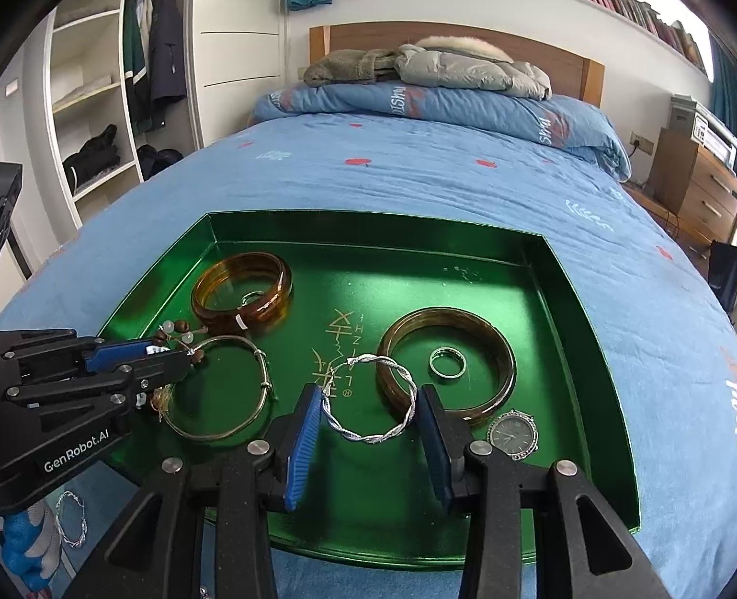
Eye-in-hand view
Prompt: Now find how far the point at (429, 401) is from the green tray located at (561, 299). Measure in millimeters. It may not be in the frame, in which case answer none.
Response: 136

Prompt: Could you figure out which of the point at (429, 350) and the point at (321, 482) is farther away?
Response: point at (429, 350)

